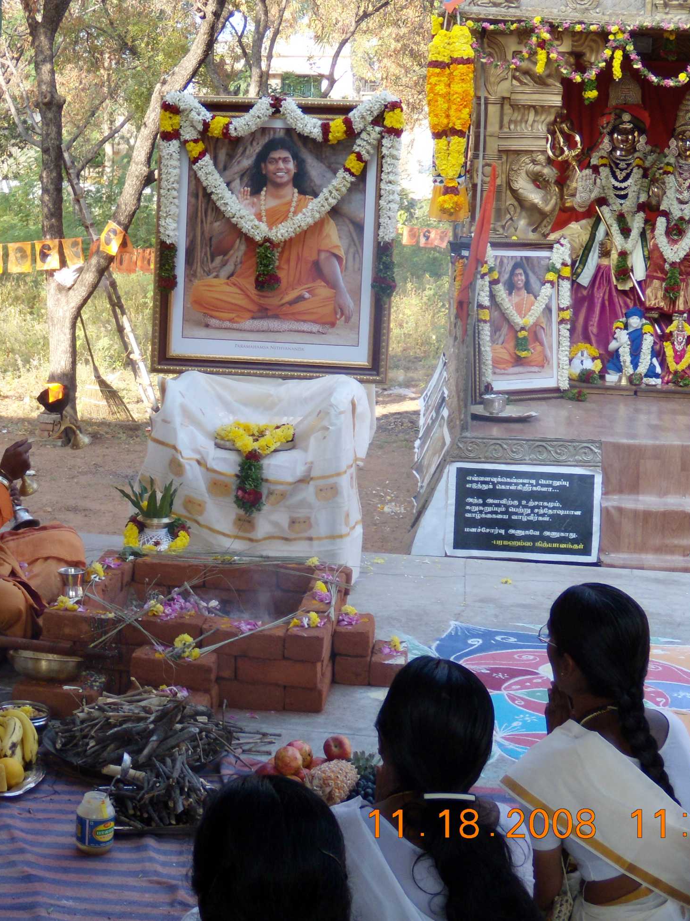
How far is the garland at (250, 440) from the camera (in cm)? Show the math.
Edge pixels: (214, 434), (293, 439)
Real size ≈ 27.8 cm
Apparent size = sqrt((293 - 214)^2 + (439 - 434)^2) = 79 px
Focal length ≈ 1490 px
Depth = focal length * real size / apparent size = 1490 * 27.8 / 79 = 524.3 cm
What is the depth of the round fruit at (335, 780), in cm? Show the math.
Edge pixels: (349, 762), (318, 795)
Real size ≈ 10.0 cm
Apparent size = sqrt((349 - 318)^2 + (795 - 762)^2) = 45 px
Depth = focal length * real size / apparent size = 1490 * 10.0 / 45 = 331.1 cm
